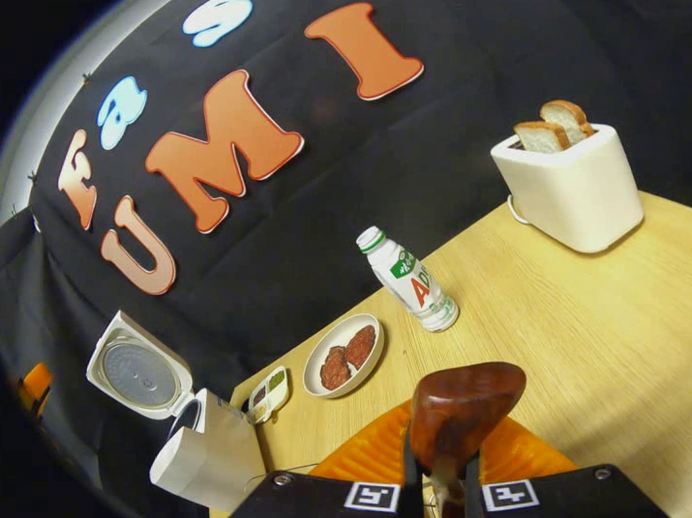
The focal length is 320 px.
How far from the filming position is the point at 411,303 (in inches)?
16.60

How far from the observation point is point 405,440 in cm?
9.6

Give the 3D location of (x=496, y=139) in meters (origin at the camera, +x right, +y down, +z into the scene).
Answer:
(0.319, -0.314, 0.594)

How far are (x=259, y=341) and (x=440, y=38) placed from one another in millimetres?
1052

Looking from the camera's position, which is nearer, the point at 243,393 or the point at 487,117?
the point at 487,117

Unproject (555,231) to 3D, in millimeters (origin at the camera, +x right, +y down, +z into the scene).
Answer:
(282, -46, 353)

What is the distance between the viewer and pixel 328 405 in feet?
1.612

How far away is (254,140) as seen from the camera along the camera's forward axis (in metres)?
0.647

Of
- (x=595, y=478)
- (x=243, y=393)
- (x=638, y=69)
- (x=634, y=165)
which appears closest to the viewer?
(x=595, y=478)

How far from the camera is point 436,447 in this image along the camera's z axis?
0.252 feet

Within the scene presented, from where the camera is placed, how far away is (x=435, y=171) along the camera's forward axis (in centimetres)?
64.6

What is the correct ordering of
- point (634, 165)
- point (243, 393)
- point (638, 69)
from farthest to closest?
point (243, 393)
point (634, 165)
point (638, 69)

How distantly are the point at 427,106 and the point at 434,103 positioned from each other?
17 millimetres

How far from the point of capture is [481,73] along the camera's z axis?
527 mm

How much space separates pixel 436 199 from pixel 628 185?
1.499 ft

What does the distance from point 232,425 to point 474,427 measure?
1.956 feet

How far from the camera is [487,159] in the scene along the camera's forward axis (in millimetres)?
619

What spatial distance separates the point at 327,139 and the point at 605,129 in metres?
0.540

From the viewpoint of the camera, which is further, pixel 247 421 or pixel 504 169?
pixel 247 421

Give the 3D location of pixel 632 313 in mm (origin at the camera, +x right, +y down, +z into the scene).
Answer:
(279, 64, 207)

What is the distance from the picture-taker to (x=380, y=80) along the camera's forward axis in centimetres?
56.7

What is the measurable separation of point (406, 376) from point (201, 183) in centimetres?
66.9
